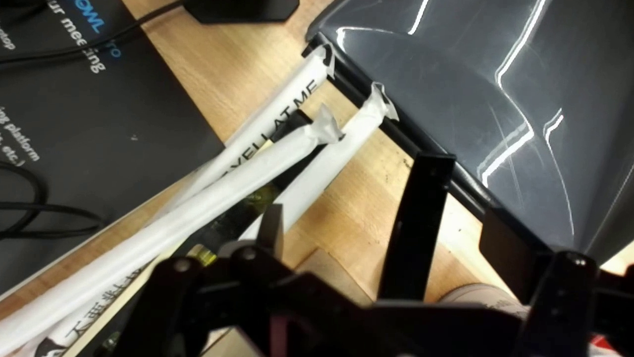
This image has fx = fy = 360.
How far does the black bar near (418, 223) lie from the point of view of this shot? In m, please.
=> 0.142
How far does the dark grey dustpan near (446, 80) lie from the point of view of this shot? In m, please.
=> 0.220
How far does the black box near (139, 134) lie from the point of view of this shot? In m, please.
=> 0.192
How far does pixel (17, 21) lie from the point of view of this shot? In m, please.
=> 0.175
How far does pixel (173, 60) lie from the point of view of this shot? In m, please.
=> 0.205
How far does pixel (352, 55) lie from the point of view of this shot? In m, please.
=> 0.211
